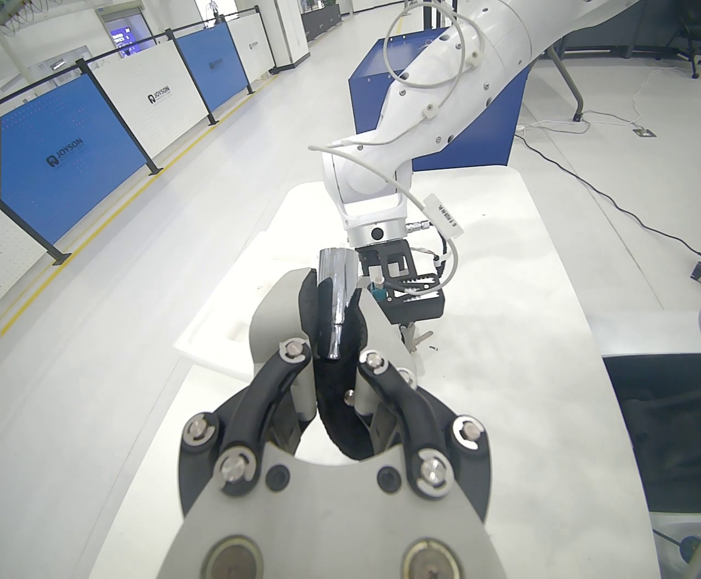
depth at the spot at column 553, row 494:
0.24 metres
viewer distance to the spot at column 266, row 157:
2.54 metres
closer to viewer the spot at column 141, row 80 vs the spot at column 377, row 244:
The spot at column 377, row 244
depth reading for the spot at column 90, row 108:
2.28 metres
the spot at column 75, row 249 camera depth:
2.25 metres
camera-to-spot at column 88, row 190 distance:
2.38 metres
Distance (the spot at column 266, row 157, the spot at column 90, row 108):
1.75 metres
